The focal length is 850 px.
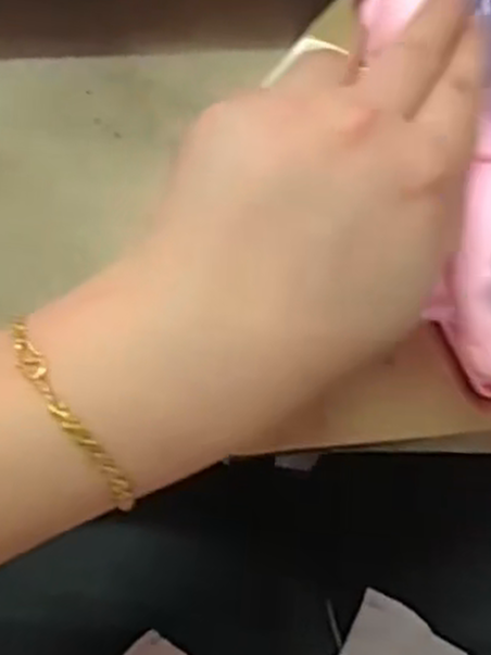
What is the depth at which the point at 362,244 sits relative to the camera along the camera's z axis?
214 mm

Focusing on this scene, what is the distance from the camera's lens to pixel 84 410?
0.200 meters

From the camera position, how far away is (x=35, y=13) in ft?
1.235

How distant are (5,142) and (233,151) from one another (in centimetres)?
15.9

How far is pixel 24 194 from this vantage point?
340 mm

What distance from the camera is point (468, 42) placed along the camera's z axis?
25.6 cm

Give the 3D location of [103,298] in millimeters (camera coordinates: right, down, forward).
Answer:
(-35, -8, 209)

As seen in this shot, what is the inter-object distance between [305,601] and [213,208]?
0.227 m

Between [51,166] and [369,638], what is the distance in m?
0.226

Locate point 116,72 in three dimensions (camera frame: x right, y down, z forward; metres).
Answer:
(-0.054, -0.107, 0.343)

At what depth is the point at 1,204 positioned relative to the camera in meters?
0.339

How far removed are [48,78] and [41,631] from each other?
0.763 ft

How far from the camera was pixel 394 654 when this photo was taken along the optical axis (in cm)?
34.9

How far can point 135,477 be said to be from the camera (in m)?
0.206

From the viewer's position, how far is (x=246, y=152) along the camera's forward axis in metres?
0.215

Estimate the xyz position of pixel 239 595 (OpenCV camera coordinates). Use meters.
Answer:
(-0.003, 0.113, 0.389)
